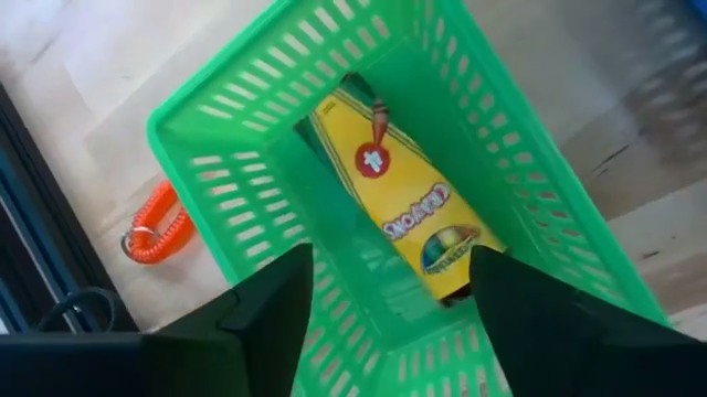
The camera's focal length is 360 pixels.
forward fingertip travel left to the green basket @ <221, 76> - 0.035 m
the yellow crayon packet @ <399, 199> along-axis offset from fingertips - 0.042 m
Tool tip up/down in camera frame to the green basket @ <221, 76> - Up
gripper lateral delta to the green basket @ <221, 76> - 0.057 m left
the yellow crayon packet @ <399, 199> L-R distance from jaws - 0.008 m right
